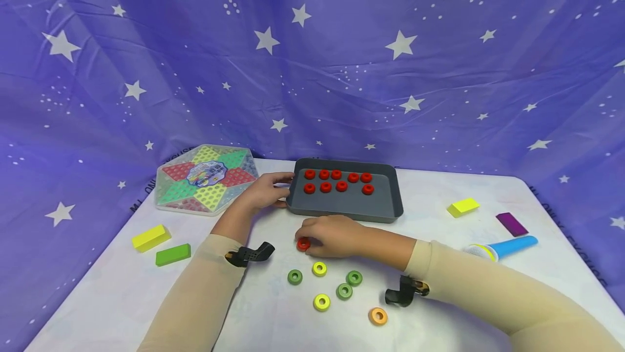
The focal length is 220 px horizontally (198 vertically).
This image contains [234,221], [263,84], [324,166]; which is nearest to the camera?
[234,221]

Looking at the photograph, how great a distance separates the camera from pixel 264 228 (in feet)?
1.68

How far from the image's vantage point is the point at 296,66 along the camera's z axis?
429mm

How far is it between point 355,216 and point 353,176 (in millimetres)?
121

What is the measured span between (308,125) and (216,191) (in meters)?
0.30

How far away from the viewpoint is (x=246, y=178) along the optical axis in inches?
23.37

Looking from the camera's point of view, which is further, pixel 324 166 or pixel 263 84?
pixel 324 166

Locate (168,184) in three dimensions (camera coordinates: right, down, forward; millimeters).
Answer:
(-374, 23, 584)

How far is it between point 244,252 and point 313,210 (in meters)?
0.19

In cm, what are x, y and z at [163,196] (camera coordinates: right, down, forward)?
(-36.9, 5.6, 55.7)

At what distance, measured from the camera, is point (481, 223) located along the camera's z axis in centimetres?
51.7

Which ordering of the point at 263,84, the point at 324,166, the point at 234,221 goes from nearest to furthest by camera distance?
the point at 234,221 < the point at 263,84 < the point at 324,166

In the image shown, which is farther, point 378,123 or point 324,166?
point 324,166

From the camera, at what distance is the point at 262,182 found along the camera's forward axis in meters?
0.47

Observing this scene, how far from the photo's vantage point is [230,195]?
56.7 centimetres

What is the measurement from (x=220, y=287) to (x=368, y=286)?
0.870ft

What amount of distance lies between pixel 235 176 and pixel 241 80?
0.871 ft

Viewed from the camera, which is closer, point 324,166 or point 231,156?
point 324,166

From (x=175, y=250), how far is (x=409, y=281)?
44.8cm

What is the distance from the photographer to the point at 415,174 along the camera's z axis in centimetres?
65.0

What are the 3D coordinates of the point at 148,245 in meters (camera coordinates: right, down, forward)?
(-0.336, 0.158, 0.461)

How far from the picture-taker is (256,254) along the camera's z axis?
1.310 feet

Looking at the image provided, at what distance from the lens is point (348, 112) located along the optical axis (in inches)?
19.26
